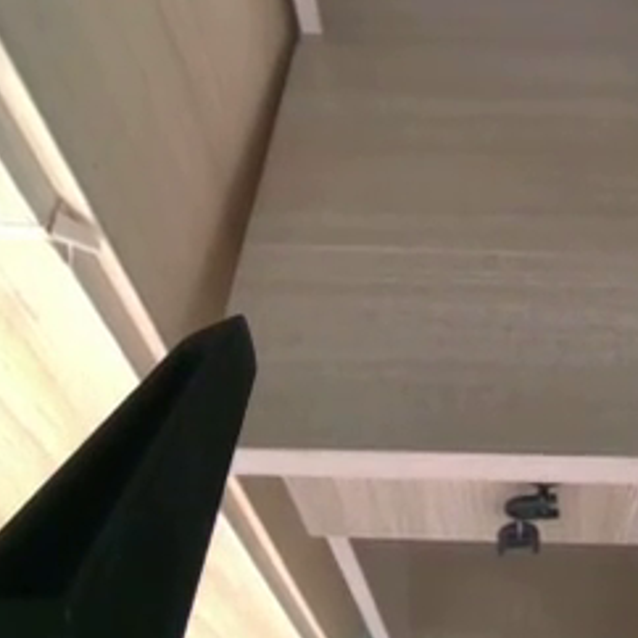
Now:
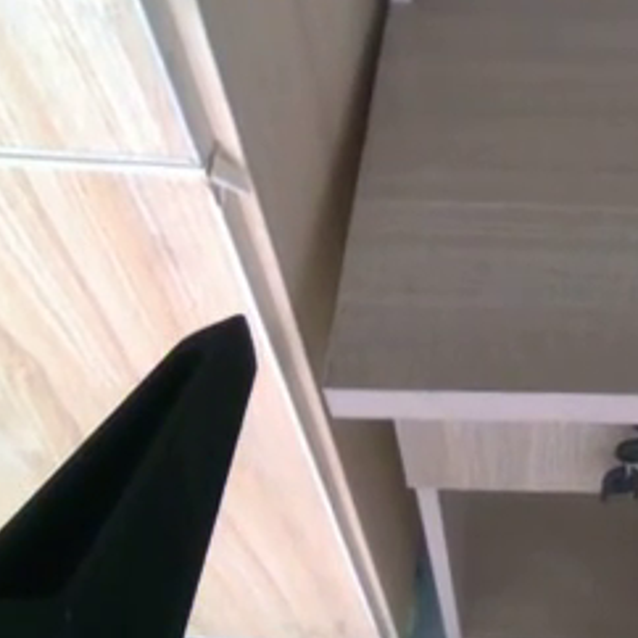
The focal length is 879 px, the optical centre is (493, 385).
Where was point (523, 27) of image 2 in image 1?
[435, 60]
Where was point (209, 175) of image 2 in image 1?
[50, 233]
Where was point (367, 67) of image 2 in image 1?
[273, 101]
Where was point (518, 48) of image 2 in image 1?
[428, 82]
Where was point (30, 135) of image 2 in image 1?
out of view
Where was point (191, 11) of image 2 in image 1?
[6, 70]
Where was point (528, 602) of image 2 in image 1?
[474, 633]
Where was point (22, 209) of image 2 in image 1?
out of view
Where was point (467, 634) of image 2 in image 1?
out of view
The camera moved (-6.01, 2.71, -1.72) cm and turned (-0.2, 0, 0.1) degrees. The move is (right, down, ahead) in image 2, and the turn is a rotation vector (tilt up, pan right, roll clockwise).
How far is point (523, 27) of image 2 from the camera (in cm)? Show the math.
Match in image 1: (435, 60)
Lens distortion: small
Corrected for the turn = (435, 60) rotated by (0.2, 0, -0.1) degrees = (434, 57)
Disparity in x = 434 - 523 = -89 px
Pixels from centre = 434 - 493 = -59 px
Depth = (focal length * move right - pixels from centre * move ahead) / disparity = (879 * (-6.01) - (-59) * (-1.72)) / (-89) = (-5282.79 - 101.48) / (-89) = -5384.27 / (-89) = 60.5 cm
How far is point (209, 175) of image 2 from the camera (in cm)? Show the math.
Match in image 1: (50, 233)
Lens distortion: small
Corrected for the turn = (50, 233) rotated by (0.2, 0, -0.1) degrees = (49, 231)
Disparity in x = 49 - 209 = -160 px
Pixels from centre = 49 - 493 = -444 px
Depth = (focal length * move right - pixels from centre * move ahead) / disparity = (879 * (-6.01) - (-444) * (-1.72)) / (-160) = (-5282.79 - 763.68) / (-160) = -6046.47 / (-160) = 37.8 cm
